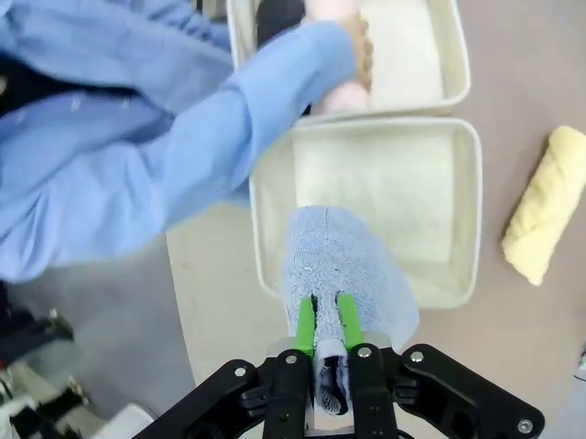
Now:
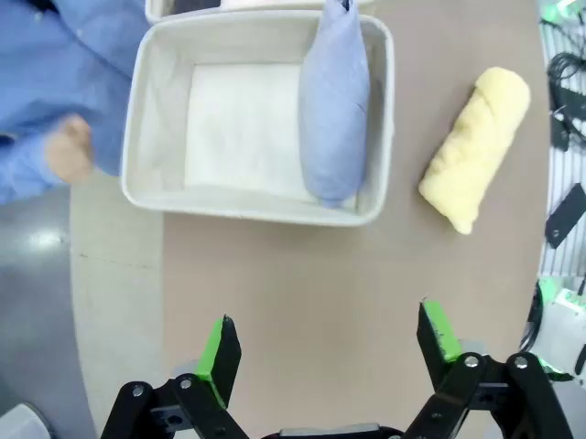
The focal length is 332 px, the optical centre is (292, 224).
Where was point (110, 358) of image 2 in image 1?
[218, 356]
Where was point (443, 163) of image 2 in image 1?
[521, 228]
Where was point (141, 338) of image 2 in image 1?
[248, 336]
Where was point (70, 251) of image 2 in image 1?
[170, 262]
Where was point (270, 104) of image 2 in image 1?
[368, 177]
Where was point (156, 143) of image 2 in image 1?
[276, 231]
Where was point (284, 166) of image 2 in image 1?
[387, 232]
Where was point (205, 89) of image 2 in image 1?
[306, 165]
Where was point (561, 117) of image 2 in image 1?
out of view
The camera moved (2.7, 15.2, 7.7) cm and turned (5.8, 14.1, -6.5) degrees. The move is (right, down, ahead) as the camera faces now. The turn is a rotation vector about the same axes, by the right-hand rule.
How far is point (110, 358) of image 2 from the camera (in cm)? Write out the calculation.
Same point in image 1: (218, 356)
Lens distortion: too large to triangulate
Depth ≈ 150.4 cm
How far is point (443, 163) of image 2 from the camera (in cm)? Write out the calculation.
Same point in image 1: (521, 228)
Lens distortion: too large to triangulate
Depth ≈ 36.9 cm
